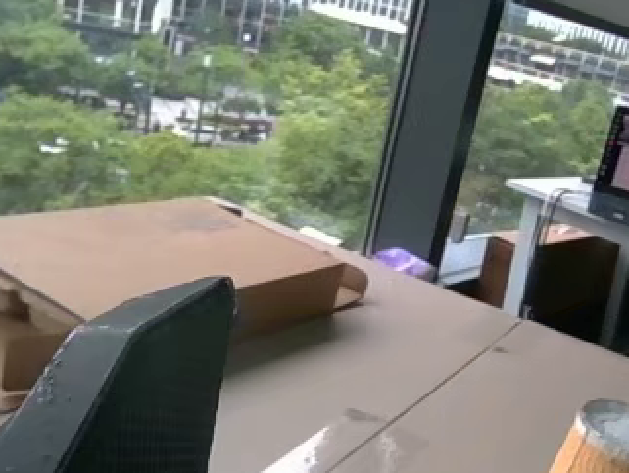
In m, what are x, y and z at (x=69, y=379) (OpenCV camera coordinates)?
(-0.022, 0.013, 0.073)

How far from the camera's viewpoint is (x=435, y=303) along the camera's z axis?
701mm

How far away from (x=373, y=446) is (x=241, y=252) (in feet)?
0.634

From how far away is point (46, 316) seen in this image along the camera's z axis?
46.5 cm

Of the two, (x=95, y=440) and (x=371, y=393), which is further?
(x=371, y=393)

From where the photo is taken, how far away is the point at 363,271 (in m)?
0.683

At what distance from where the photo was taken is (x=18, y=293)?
0.483 metres

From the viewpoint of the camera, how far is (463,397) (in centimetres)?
53.2

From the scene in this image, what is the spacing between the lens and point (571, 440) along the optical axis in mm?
359

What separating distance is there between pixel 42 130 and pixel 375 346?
0.659 meters

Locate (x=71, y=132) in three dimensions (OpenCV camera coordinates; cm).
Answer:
(-31.8, -13.8, 109.1)

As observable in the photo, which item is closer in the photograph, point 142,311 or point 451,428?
point 142,311

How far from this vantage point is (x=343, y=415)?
47.8cm

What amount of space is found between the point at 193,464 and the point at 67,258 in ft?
1.438

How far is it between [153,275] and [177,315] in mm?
424

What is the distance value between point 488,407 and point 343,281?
0.657 ft

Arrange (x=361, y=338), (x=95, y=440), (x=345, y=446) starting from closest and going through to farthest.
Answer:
(x=95, y=440), (x=345, y=446), (x=361, y=338)

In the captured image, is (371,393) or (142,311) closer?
(142,311)

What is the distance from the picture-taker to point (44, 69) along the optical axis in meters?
1.049

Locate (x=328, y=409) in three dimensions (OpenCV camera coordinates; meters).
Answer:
(0.009, 0.107, 0.481)

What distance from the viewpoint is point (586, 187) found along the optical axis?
1.322 meters

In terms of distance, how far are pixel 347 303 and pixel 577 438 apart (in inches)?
12.72

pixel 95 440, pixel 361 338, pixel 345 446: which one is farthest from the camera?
pixel 361 338
